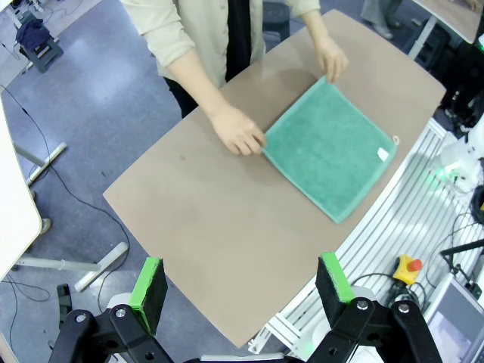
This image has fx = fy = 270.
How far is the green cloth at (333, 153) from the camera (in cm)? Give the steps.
True size ≈ 33.0 cm
Endpoints: (287, 110), (370, 188)
Size in the image = √((370 − 287)² + (188 − 110)²) = 114 px
Depth = focal length × true size / size in the image = 270 × 33.0 / 114 = 78.2 cm
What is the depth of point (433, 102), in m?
0.830
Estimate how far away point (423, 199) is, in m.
0.864
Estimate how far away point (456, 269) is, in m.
0.735
